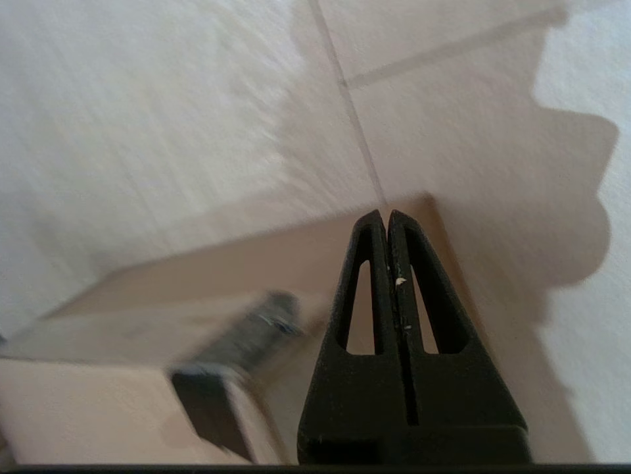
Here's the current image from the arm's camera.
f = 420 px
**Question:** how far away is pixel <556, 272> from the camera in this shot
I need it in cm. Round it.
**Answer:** ~17 cm

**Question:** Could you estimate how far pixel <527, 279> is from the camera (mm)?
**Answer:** ~175 mm

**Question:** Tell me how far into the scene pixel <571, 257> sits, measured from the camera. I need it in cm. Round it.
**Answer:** ~16 cm

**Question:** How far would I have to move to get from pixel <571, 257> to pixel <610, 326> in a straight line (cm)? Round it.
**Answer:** ~3 cm

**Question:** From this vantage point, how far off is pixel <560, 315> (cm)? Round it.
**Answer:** ~17 cm

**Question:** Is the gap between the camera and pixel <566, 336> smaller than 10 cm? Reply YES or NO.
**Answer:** NO

